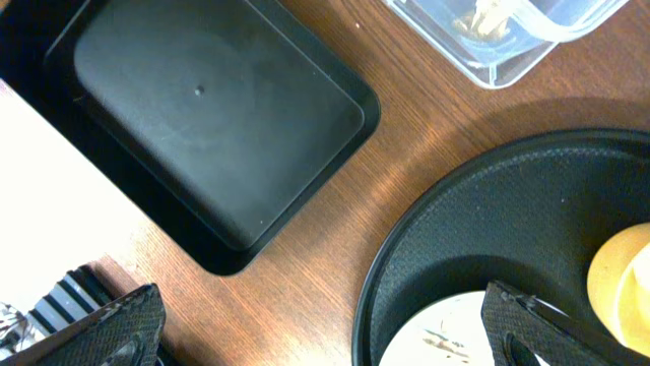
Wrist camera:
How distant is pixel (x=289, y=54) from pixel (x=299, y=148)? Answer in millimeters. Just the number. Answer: 79
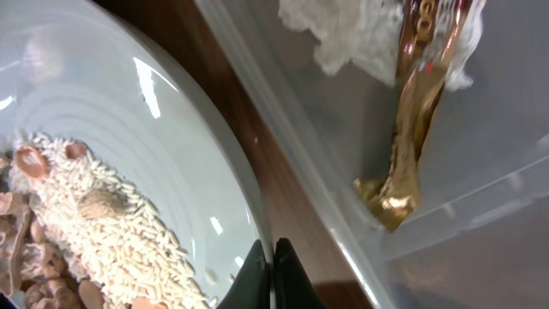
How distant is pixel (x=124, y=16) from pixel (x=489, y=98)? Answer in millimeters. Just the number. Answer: 249
